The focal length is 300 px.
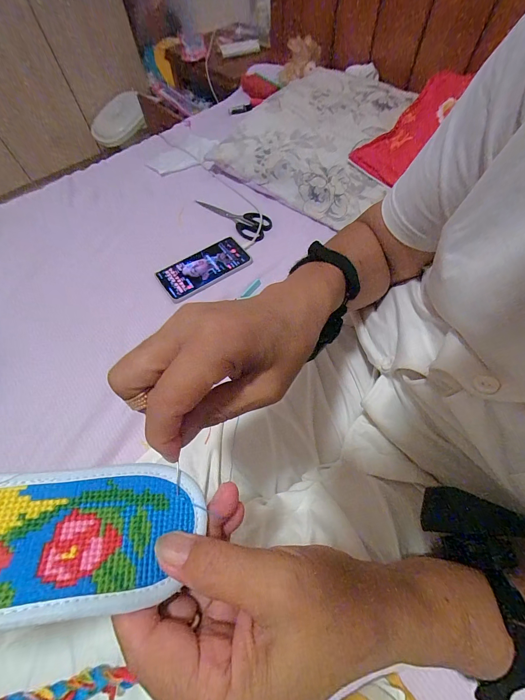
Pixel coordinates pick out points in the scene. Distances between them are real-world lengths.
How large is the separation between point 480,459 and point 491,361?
0.081 meters

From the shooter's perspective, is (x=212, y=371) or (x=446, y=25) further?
(x=446, y=25)

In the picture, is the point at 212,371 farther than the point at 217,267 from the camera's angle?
No

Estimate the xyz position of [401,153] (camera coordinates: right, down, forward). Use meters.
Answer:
(0.278, -0.392, 0.602)

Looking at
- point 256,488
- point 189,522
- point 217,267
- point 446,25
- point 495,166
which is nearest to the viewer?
point 189,522

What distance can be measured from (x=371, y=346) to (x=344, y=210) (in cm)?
38.4

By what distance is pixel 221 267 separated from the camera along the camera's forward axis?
0.552 meters

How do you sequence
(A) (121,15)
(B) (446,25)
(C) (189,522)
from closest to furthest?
(C) (189,522), (B) (446,25), (A) (121,15)

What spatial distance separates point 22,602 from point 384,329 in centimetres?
31.9

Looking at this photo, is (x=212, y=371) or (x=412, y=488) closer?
(x=212, y=371)

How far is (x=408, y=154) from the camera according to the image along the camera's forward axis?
0.604m

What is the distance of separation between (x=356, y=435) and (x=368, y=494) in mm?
57

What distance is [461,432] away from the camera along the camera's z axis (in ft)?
0.800

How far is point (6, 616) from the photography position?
108 millimetres

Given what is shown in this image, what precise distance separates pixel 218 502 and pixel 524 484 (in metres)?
0.203

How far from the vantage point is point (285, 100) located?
0.675 m

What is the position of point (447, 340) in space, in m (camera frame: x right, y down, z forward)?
(0.149, -0.008, 0.243)

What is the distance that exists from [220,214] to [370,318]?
17.02 inches

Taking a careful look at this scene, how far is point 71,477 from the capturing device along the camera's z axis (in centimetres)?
14.5

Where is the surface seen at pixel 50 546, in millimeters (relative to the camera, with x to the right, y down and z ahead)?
(-89, 83, 127)

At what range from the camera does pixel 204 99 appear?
50.97 inches

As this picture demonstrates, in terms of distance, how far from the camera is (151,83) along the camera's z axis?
139.5 centimetres

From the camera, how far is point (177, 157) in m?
0.741
